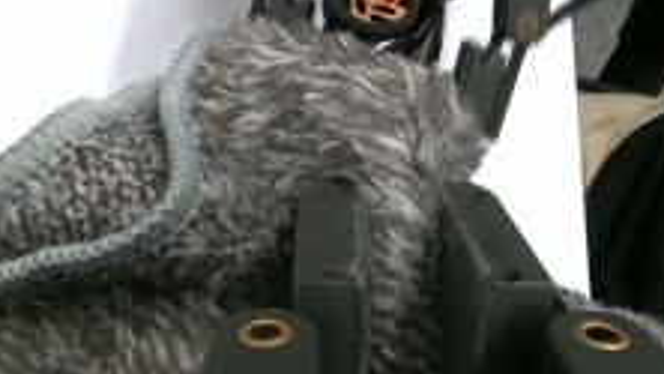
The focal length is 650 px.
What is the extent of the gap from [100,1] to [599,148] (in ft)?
0.868

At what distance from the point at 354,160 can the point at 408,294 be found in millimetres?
21

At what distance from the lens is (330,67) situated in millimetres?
104

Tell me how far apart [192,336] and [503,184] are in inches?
5.55

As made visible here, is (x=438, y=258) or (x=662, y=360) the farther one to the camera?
(x=438, y=258)

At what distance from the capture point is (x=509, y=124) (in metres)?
0.221

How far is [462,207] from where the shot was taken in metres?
0.094

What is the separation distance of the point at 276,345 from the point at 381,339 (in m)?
0.026

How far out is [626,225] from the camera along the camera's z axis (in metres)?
0.317

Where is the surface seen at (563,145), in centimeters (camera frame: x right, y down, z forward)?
(8.0, -1.4, 22.2)

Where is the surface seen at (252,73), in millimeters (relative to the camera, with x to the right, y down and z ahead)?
(-13, -19, 106)

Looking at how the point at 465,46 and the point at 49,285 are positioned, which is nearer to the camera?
the point at 49,285

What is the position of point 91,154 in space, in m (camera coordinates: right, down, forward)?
(-0.037, -0.005, 0.101)

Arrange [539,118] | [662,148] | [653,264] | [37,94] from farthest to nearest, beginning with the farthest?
[662,148] > [653,264] > [539,118] > [37,94]

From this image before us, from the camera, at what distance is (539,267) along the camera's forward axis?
0.258 feet

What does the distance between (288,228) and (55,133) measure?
0.040 meters

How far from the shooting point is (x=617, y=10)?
3.974 ft

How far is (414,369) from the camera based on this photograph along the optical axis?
89 mm

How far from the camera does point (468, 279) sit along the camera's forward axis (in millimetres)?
81

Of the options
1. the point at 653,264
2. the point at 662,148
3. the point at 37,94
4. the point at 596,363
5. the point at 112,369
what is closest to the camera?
the point at 596,363

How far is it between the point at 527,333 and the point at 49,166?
0.074 m

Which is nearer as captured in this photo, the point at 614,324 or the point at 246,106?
the point at 614,324

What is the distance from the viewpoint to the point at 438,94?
108 mm
